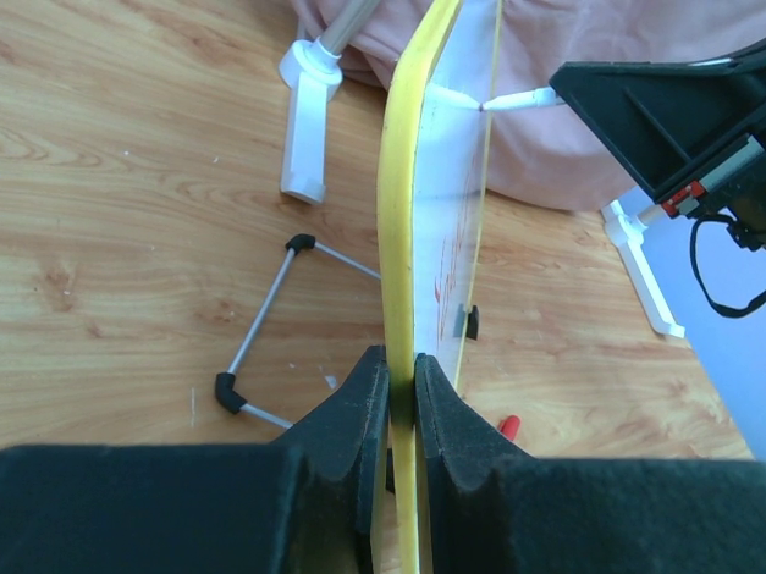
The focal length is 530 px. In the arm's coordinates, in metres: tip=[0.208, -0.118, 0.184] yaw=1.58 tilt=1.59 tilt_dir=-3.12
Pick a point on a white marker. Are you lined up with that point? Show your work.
White marker: pixel (536, 98)
Spot straight below the gripper: (401, 363)
Gap right in the picture ~ 0.063 m
Gap up in the picture ~ 0.177 m
Picture right, in the arm's axes = (cos(yaw), sin(yaw)) = (cos(1.58), sin(1.58)) = (-0.009, 1.000)
Picture up, in the arm's axes = (-sin(yaw), cos(yaw)) = (-1.000, -0.009)
Move = gap right * picture right + gap up * picture up = 0.063 * (-0.009, 1.000) + 0.177 * (-1.000, -0.009) = (-0.178, 0.061) m
Target = tip + move = (0.208, -0.118) + (-0.178, 0.061) = (0.030, -0.057) m
Distance to move = sqrt((-0.178)**2 + 0.061**2) = 0.188 m
Lined up (within 0.02 m)? 0.188 >= 0.02, so no
